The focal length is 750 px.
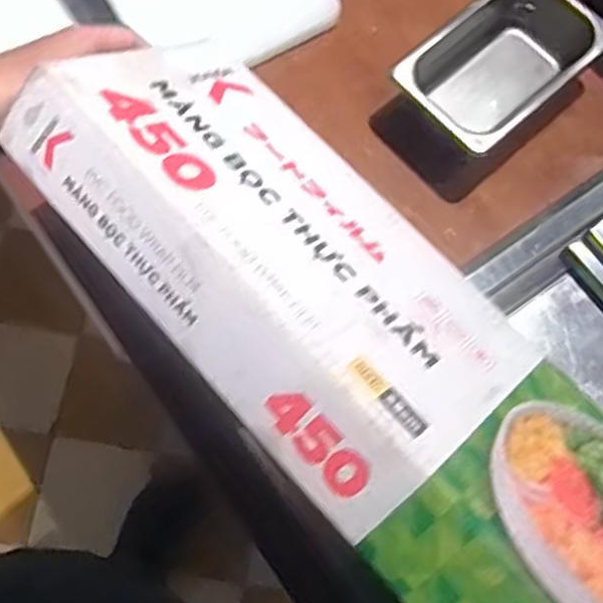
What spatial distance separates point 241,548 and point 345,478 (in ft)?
3.31

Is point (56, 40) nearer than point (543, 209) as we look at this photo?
Yes

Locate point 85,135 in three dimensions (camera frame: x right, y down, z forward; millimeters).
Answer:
(-116, -89, 401)

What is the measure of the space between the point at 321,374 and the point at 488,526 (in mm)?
102

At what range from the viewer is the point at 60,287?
4.874ft

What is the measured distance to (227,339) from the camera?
375 millimetres

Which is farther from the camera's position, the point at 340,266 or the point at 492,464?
the point at 340,266

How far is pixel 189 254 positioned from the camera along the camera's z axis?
383 millimetres

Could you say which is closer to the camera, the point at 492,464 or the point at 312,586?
the point at 492,464

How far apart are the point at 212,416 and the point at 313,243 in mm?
1023

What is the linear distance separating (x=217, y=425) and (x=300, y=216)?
3.322 ft

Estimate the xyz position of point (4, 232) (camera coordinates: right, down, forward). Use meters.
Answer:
(-0.614, -0.143, 1.538)

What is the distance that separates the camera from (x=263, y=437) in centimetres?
36.9

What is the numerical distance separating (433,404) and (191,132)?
0.20 meters

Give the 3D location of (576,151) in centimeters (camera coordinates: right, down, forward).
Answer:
(23.9, -13.0, 65.7)

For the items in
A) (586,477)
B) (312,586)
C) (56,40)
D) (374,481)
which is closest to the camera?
(374,481)

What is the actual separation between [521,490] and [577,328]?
298 millimetres

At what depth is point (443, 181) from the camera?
651mm

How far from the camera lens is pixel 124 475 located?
1.38 meters

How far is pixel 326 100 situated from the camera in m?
0.67

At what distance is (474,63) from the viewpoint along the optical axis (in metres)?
0.67

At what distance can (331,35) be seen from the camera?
2.274 feet

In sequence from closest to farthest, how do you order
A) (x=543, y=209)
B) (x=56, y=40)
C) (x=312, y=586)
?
(x=56, y=40) < (x=543, y=209) < (x=312, y=586)
